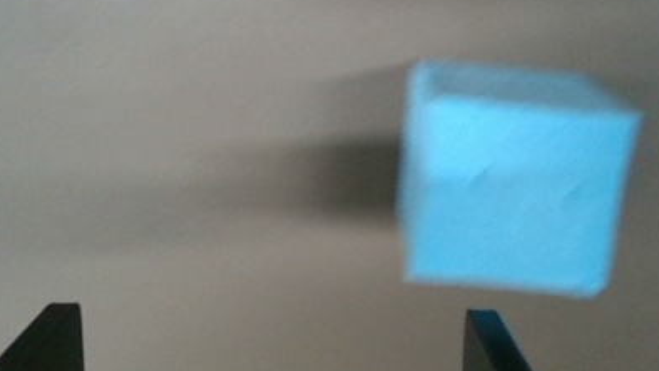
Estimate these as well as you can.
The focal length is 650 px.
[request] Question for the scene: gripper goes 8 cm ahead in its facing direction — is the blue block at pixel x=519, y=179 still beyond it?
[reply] no
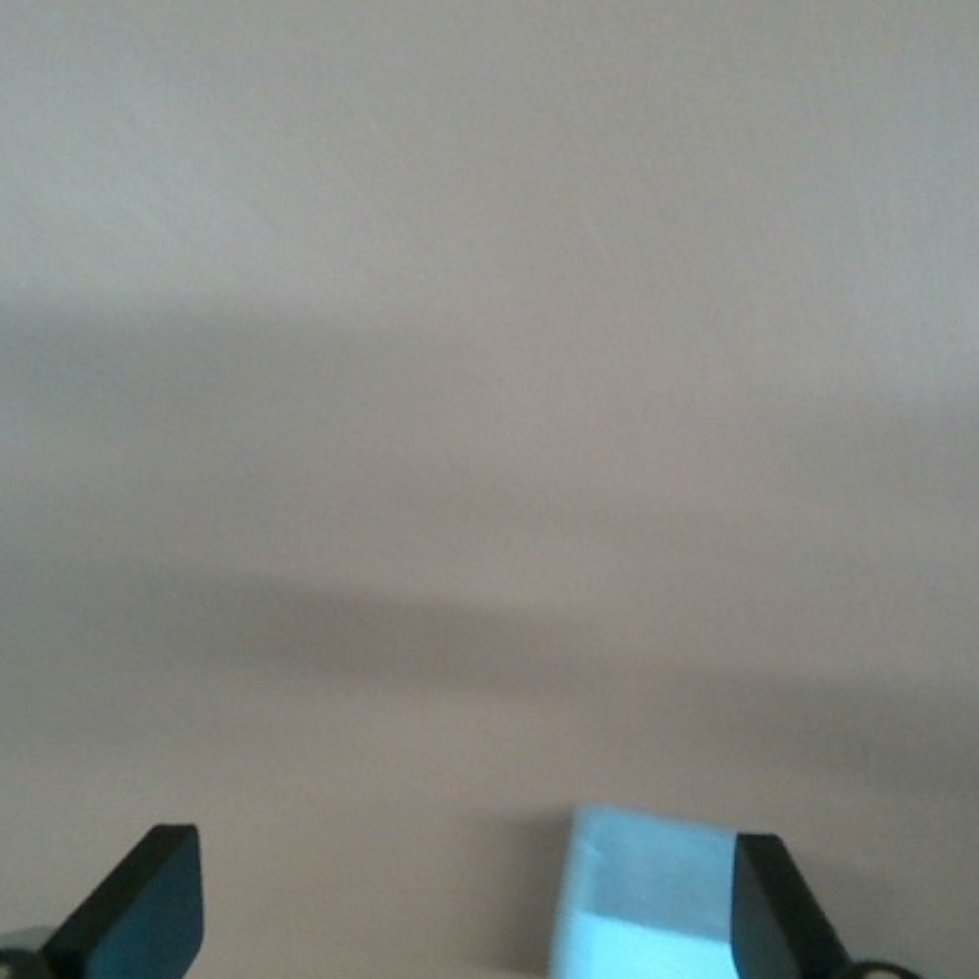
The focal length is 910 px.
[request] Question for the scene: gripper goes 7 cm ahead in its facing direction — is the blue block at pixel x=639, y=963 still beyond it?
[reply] yes
